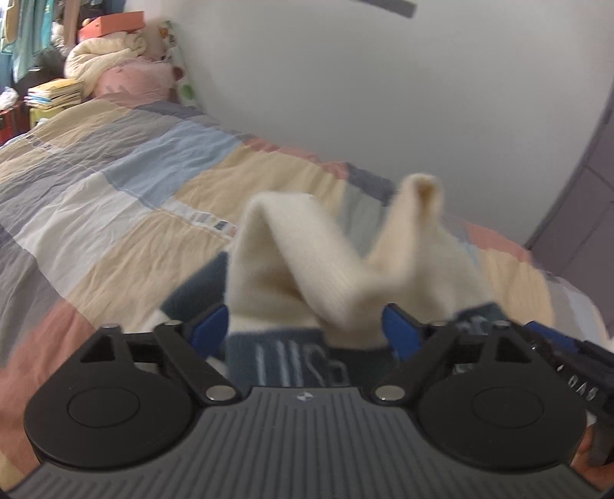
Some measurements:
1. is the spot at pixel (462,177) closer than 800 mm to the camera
nope
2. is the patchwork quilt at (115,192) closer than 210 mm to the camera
nope
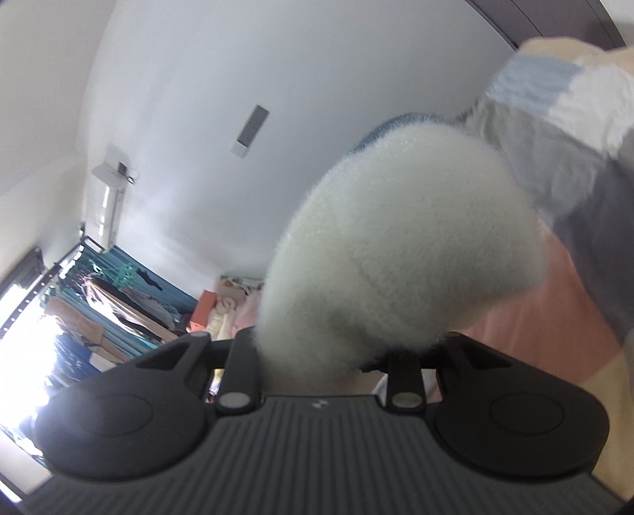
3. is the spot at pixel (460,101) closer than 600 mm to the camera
nope
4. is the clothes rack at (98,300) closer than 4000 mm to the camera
yep
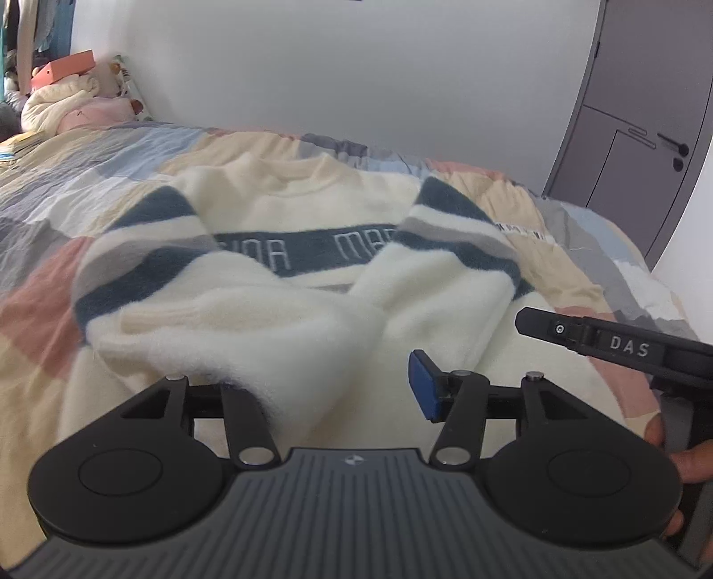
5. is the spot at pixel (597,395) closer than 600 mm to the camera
yep
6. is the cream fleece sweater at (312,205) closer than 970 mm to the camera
yep
